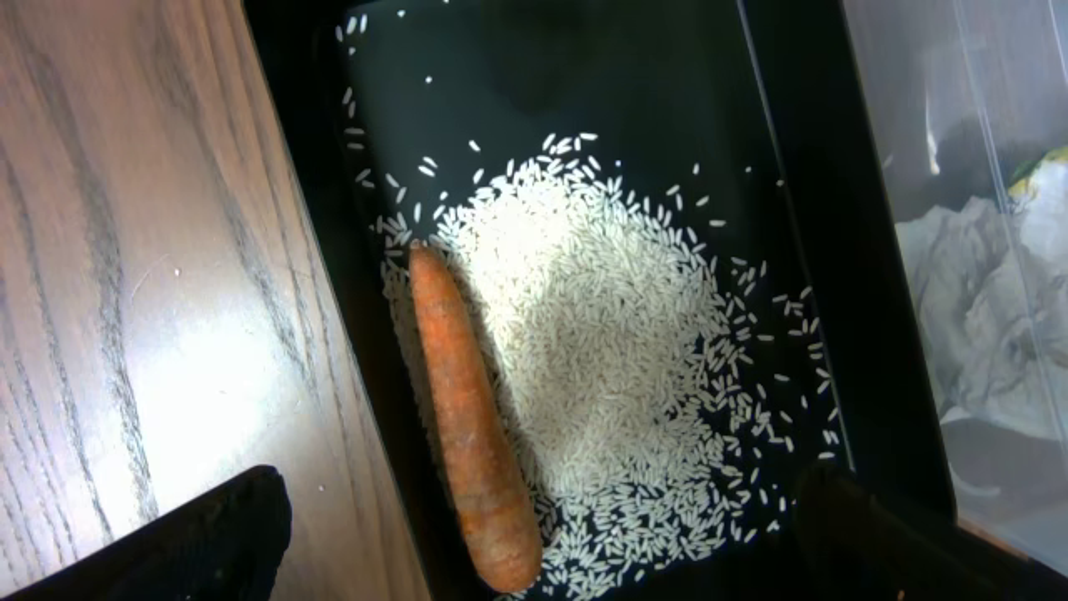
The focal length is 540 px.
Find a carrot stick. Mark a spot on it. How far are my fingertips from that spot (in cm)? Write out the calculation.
Where the fingertips would meet: at (533, 494), depth ≈ 9.5 cm
Carrot stick: at (498, 523), depth ≈ 18.7 cm
Ahead = object depth − fingertip depth = 18.7 − 9.5 = 9.2 cm
Right of the fingertips ≈ -1.3 cm
Down from the fingertips ≈ 4.3 cm
Total distance = √(ahead² + right² + down²) = √(9.2² + (-1.3)² + 4.3²) = 10.2 cm
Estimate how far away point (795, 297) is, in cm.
22.4
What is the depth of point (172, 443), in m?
0.197
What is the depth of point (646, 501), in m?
0.221
